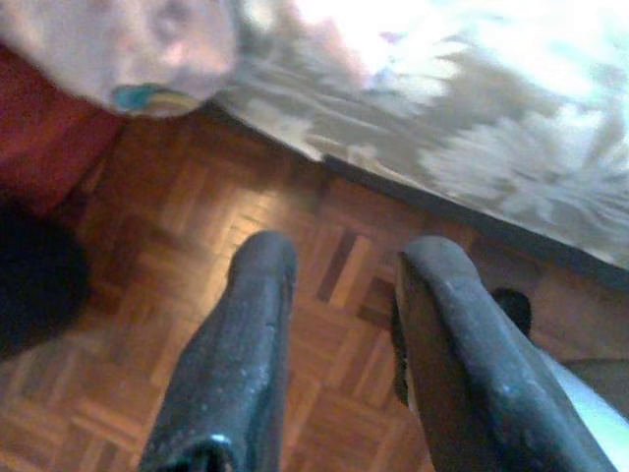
Input: How far does the spot at pixel (x=146, y=314) lie from the point of view of this shot, in inches?
Output: Estimated at 27.5 in.
Input: How far does the parquet floor at (x=148, y=324) lie from the point of view of this shot, in inches?
Output: Estimated at 27.5 in.
Input: How far does the spot at pixel (x=424, y=78) lie from the point of view of this shot, in inches?
Output: Estimated at 10.2 in.
Input: How far does the spot at pixel (x=187, y=19) lie from the point of view of this shot, in inches?
Output: Estimated at 10.4 in.
Input: How far does the spot at pixel (x=139, y=325) lie from the point of view of this shot, in inches?
Output: Estimated at 27.6 in.
